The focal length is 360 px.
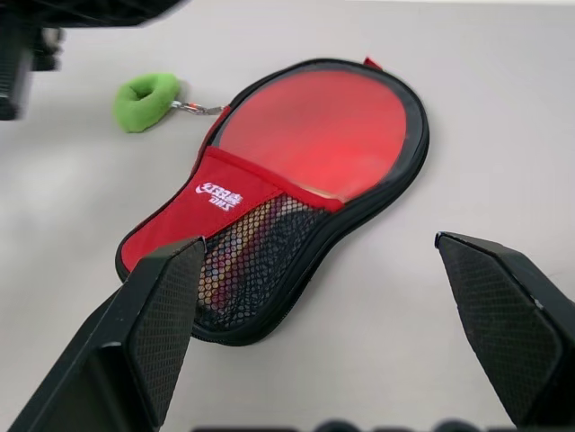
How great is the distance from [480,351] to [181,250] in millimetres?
74

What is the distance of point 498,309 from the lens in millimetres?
74

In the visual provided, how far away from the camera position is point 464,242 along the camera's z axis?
89 millimetres

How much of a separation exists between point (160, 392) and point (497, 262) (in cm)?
7.4

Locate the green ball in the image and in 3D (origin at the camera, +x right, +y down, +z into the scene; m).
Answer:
(146,99), at (-0.129, -0.110, 0.333)

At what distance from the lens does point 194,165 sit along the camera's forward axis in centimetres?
28.3

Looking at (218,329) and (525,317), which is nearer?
(525,317)

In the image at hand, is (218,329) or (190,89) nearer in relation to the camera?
(218,329)

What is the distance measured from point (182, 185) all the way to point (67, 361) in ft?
0.732

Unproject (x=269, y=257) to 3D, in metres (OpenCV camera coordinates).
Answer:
(-0.008, 0.026, 0.223)

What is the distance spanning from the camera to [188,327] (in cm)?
8.9

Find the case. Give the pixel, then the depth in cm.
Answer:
(296, 171), 26.3 cm

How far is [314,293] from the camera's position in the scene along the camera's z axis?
0.760 feet

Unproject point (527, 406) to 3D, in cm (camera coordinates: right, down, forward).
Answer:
(4.6, 3.6, 6.5)

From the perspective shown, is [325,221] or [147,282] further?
[325,221]

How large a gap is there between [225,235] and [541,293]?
188 mm

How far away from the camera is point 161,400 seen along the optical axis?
0.070 meters

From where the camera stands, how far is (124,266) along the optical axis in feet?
0.752

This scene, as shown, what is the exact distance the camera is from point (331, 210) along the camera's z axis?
0.240 m
